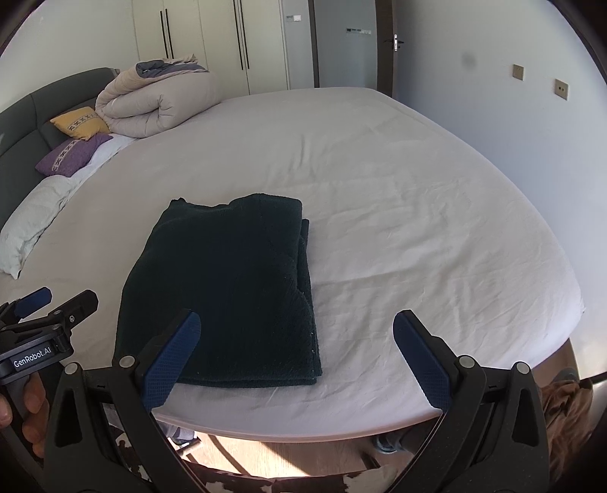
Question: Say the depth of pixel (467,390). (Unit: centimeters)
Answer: It's about 5.0cm away.

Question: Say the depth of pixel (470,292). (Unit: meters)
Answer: Close to 0.204m.

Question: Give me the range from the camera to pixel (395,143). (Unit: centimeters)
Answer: Close to 48.7cm.

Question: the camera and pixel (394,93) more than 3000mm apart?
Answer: No.

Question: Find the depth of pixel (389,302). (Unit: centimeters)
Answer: 22.1cm.

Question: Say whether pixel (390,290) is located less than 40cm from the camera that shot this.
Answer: Yes.

